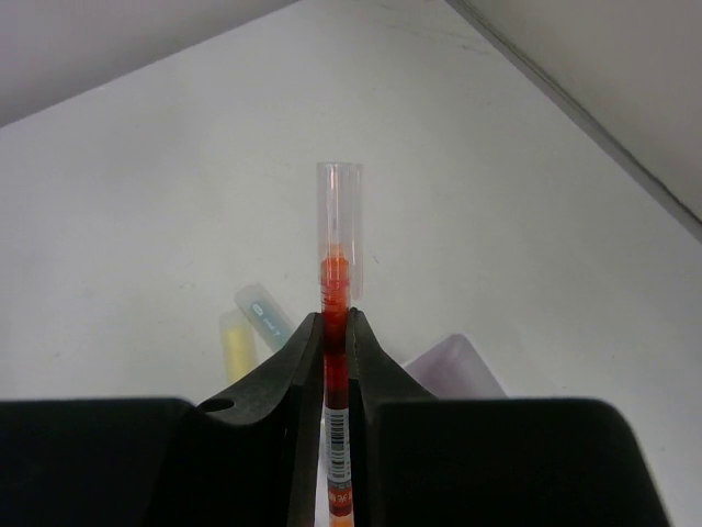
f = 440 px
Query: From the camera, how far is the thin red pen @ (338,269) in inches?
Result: about 5.6 in
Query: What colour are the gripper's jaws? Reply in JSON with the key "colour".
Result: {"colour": "black"}
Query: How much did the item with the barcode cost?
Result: Can't tell from the photo.
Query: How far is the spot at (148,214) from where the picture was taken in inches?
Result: about 18.2 in
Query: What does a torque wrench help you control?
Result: How tightly a bolt is fastened.
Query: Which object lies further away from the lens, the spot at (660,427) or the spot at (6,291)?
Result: the spot at (6,291)
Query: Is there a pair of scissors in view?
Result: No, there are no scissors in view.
